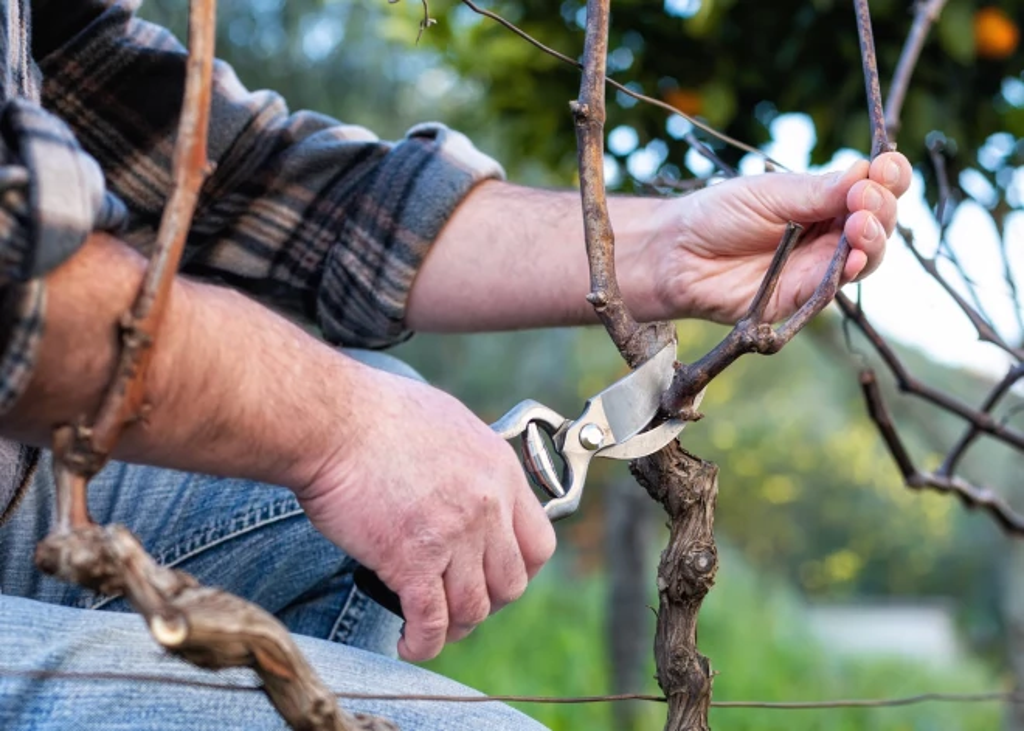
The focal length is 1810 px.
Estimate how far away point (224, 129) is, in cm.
102.7
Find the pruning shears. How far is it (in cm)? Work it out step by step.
Location: (579, 443)
Edges: (362, 588), (672, 374)
Size in the image = √((672 - 362)² + (588 - 374)²) = 377 px
Real size ≈ 17.7 cm
Distance = focal length × real size / size in the image = 1810 × 17.7 / 377 = 85.0 cm
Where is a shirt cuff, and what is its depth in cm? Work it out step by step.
Location: (396, 235)
Edges: (334, 342), (453, 131)
Size in the image = √((453 - 334)² + (342 - 131)²) = 242 px
Real size ≈ 14.1 cm
Distance = focal length × real size / size in the image = 1810 × 14.1 / 242 = 105.5 cm
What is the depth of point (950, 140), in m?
1.295
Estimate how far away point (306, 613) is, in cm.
95.6
